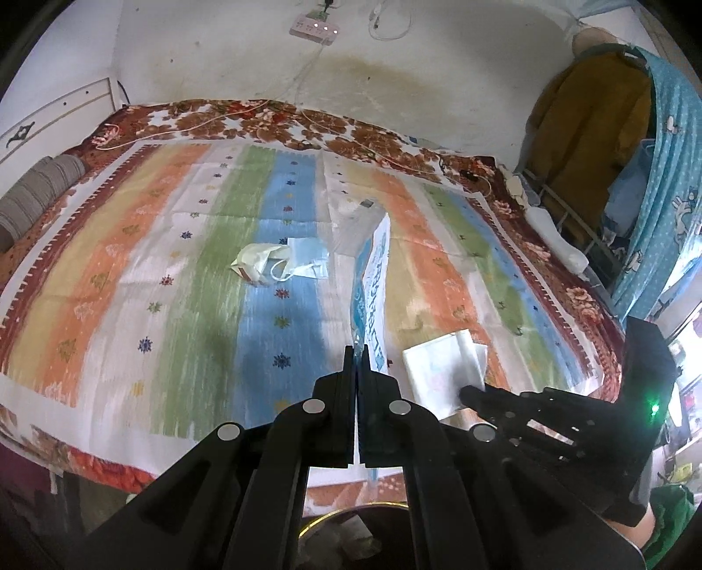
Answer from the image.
Range to the surface at x=460, y=380, in mm?
It's about 194 mm away.
Which one is closer up, the surface at x=562, y=425 or the surface at x=148, y=318?
The closer one is the surface at x=562, y=425.
How much distance lies between the surface at x=395, y=475 and the surface at x=236, y=397, point to point, in mm?
Around 206 mm, point to point.
Which has the larger distance to the camera, the surface at x=213, y=267 or the surface at x=395, y=475?
The surface at x=213, y=267 is further.
How much greater is the camera distance to the surface at x=565, y=275 than to the surface at x=236, y=397, in mm?
The surface at x=565, y=275 is farther by 505 mm.
Can you estimate how far the surface at x=213, y=267 is from the surface at x=562, y=425, in mm?
My estimate is 474 mm.
